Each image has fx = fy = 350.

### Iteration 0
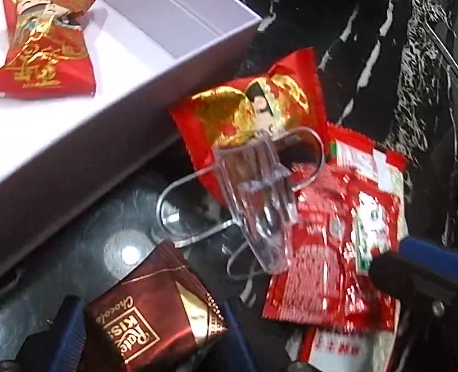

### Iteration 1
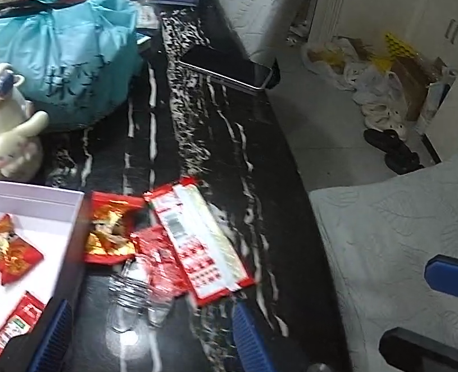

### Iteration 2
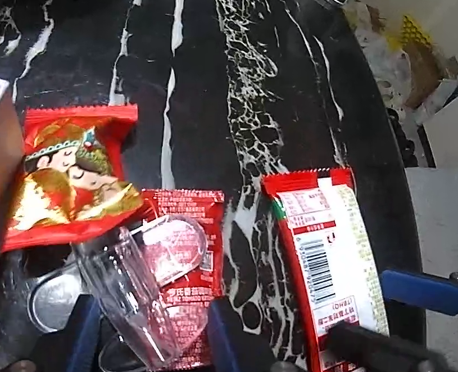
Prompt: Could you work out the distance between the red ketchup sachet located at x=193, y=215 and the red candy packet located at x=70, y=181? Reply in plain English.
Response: 53 millimetres or so.

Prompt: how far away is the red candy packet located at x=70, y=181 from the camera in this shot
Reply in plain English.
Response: I'd say 118 millimetres.

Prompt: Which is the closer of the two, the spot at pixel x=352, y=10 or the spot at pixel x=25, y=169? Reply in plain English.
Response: The spot at pixel x=25, y=169, by the look of it.

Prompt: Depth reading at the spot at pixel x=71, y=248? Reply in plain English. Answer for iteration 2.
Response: Somewhere near 129 millimetres.

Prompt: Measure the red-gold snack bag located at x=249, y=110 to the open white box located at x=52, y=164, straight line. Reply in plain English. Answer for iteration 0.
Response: My estimate is 78 millimetres.

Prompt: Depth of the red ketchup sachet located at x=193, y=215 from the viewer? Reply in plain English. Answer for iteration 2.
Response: Roughly 145 millimetres from the viewpoint.

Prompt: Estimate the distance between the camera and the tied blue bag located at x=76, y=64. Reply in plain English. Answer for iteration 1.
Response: It's 332 millimetres away.

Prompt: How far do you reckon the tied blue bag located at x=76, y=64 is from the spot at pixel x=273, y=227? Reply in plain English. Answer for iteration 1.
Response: Approximately 280 millimetres.

